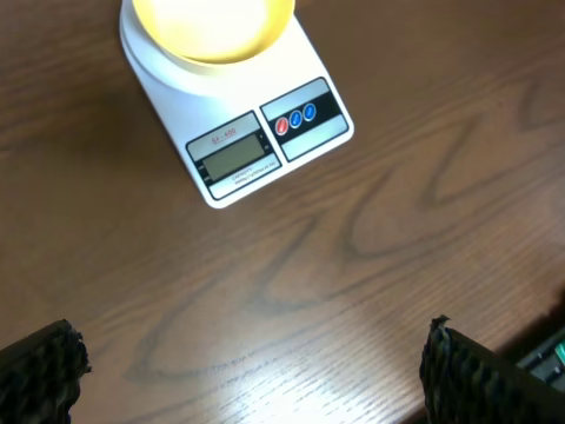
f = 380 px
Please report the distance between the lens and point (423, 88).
15.4 inches.
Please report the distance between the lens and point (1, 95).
12.3 inches.
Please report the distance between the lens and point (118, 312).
12.3 inches.
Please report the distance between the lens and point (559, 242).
15.8 inches.
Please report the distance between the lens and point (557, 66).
16.8 inches.
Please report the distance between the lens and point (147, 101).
13.2 inches.
